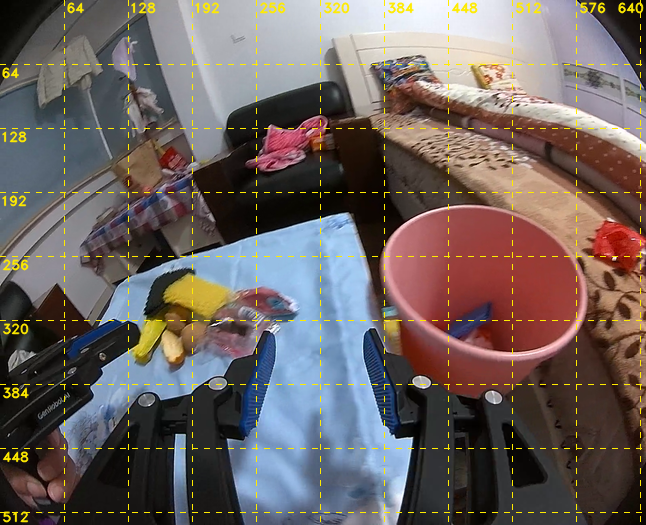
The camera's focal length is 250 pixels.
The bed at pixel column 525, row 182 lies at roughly 0.32 m from the camera.
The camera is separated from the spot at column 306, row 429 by 0.17 m.
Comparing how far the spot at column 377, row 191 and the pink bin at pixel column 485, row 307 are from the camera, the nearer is the pink bin at pixel column 485, row 307.
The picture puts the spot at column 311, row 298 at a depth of 0.28 m.
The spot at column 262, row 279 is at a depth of 0.32 m.
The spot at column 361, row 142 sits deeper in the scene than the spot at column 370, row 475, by 0.88 m.
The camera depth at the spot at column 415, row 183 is 0.75 m.
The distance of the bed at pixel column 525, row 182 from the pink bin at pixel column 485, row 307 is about 0.25 m.
